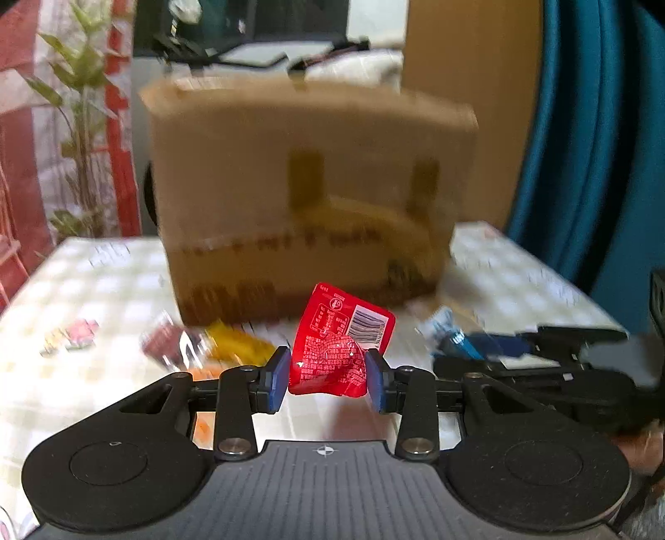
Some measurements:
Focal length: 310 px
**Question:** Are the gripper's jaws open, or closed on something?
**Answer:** The gripper is closed on a small red packet.

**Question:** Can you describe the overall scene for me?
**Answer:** A black gripper is working over a table covered with a pale checked cloth, with another black gripper at the right. A large brown cardboard box stands on the table with some small packets in front of it. Blue curtains hang on the right and a red patterned fabric with a leafy plant design is on the left.

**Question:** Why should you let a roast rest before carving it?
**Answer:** Resting helps the meat hold on to its juices when it is cut.

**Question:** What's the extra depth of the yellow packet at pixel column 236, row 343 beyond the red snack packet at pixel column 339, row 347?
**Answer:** 11.4cm

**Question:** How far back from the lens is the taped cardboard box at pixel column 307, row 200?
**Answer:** 25.7cm

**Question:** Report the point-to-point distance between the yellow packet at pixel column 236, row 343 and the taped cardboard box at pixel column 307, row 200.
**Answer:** 14.4cm

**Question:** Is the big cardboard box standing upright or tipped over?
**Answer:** Standing upright

